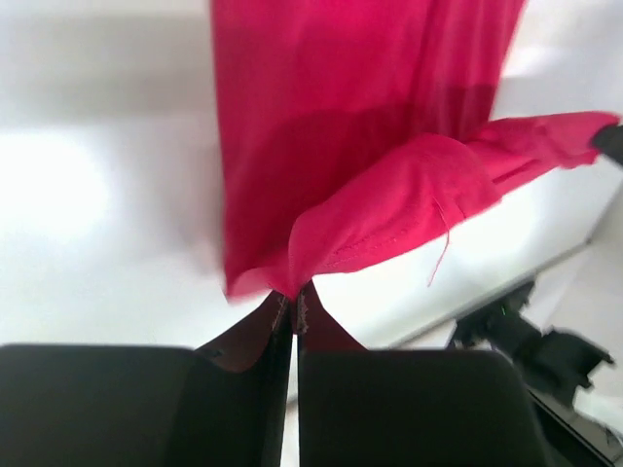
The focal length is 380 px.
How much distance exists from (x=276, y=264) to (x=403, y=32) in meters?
0.154

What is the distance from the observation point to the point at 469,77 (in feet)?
0.861

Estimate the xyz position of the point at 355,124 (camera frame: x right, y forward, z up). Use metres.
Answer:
(0.027, 0.229, 0.068)

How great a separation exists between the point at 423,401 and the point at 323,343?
0.169 ft

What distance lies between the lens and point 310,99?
205 millimetres

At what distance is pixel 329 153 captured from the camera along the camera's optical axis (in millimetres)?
227

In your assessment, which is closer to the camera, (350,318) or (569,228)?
(350,318)

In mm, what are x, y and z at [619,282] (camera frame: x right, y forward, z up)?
(551, 677, -81)

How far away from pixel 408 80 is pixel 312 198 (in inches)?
3.73

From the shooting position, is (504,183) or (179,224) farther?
(504,183)

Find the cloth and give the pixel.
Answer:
(370, 219)

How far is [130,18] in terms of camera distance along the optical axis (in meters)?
0.146

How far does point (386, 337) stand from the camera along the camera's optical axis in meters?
0.423

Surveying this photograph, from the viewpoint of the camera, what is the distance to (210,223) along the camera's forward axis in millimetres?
217

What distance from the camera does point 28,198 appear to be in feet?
0.525

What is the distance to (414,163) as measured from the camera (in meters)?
0.193

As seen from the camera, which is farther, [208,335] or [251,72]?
[208,335]

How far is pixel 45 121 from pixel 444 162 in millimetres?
179
